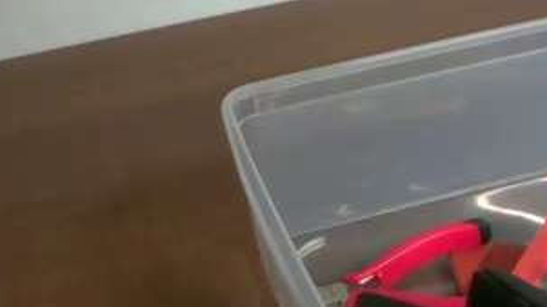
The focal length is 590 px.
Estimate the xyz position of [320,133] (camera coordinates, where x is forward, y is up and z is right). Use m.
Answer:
(0.312, 0.011, 0.023)

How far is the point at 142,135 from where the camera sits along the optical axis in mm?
447

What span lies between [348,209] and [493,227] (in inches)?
3.09

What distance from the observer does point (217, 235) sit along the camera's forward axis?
0.354 meters

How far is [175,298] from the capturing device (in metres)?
0.318

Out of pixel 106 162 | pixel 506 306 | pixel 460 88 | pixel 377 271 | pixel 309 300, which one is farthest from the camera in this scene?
pixel 106 162

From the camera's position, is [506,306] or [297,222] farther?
[297,222]

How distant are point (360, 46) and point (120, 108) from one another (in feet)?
0.728

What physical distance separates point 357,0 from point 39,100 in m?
0.342

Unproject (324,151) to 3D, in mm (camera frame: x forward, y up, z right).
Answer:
(320, 2, 25)

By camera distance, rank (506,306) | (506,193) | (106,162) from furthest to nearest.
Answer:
(106,162) → (506,193) → (506,306)

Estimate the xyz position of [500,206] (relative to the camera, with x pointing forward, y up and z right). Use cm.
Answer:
(36.5, -2.9, 12.8)

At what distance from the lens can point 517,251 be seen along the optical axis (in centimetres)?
32.0

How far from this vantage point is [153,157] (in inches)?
16.67

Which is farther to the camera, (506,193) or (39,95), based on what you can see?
(39,95)

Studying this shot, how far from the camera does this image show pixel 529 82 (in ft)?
1.116

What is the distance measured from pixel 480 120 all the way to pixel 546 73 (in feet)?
0.139

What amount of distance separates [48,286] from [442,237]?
0.214 m

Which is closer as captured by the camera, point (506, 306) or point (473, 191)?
point (506, 306)

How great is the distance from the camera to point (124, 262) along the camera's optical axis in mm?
339

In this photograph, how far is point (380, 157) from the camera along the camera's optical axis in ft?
1.102

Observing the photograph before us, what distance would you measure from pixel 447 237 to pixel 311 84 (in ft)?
0.344

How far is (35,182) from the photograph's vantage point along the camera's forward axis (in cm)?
40.4
